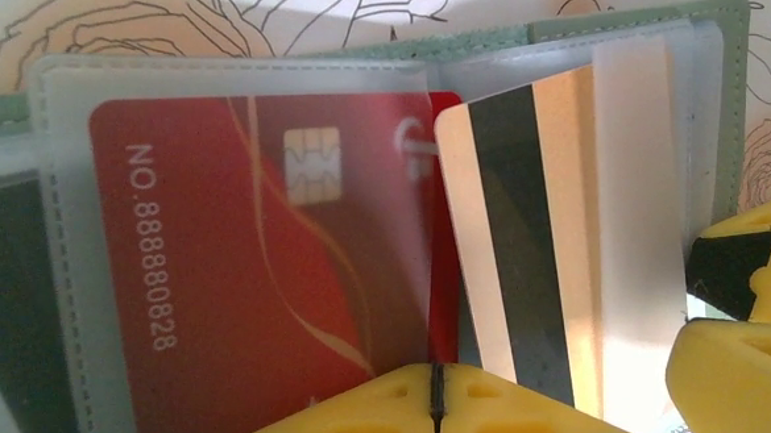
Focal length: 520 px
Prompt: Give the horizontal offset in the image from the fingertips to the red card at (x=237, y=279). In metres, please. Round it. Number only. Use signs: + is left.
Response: 0.03

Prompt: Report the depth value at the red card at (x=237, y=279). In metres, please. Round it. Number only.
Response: 0.07

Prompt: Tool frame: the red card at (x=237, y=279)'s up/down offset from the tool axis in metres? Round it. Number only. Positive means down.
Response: -0.03

